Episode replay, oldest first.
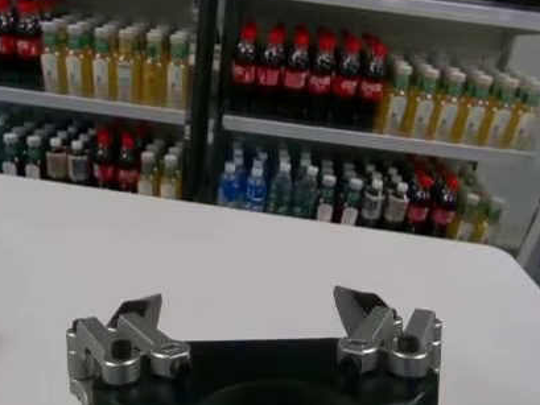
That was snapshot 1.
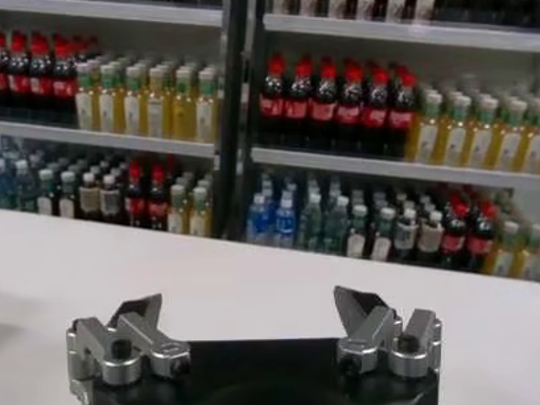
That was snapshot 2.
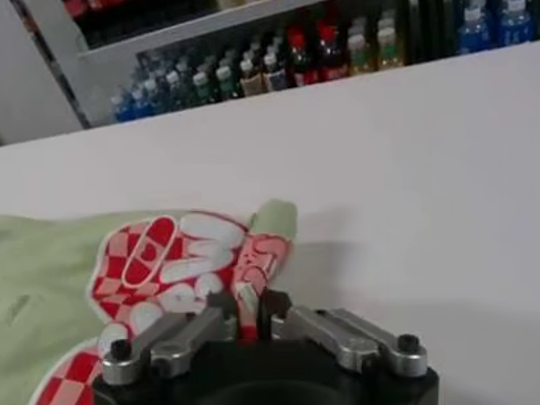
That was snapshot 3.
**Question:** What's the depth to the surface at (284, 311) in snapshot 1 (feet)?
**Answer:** 1.3 feet

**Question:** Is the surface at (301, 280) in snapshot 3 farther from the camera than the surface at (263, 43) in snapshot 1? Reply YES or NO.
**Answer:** NO

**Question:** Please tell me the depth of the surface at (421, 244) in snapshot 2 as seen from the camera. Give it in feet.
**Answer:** 4.3 feet

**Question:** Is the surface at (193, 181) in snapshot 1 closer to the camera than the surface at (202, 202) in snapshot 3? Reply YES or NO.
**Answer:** NO

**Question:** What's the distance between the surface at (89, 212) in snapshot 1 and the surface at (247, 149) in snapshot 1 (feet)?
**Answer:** 3.3 feet

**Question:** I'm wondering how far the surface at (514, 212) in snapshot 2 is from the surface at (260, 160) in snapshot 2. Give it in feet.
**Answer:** 2.6 feet

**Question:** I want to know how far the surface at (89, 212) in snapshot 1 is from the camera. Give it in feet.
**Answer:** 1.6 feet

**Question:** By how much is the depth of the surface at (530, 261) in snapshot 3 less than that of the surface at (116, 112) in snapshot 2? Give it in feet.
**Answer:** 3.5 feet

